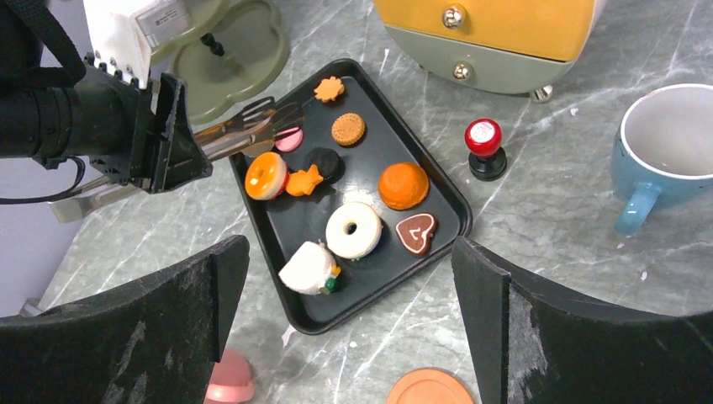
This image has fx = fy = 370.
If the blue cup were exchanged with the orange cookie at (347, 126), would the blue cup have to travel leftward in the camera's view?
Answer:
yes
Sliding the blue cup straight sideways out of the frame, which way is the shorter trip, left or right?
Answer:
right
